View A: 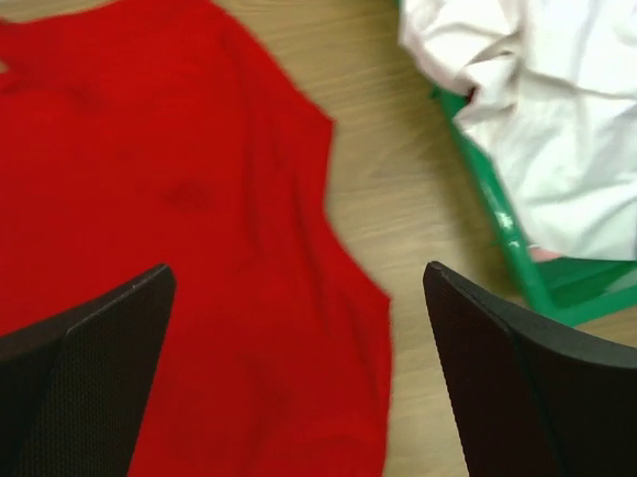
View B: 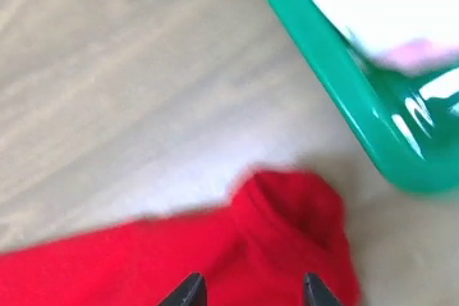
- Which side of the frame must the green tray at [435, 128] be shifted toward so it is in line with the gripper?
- left
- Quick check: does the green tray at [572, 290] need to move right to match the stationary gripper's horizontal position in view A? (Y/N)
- N
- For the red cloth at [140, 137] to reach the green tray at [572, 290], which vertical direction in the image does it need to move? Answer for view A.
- down
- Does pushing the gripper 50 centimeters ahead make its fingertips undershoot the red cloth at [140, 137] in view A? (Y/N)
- N
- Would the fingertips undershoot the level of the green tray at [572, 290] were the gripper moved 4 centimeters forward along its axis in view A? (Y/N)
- Y
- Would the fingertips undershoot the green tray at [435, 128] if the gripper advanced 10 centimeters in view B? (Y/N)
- N
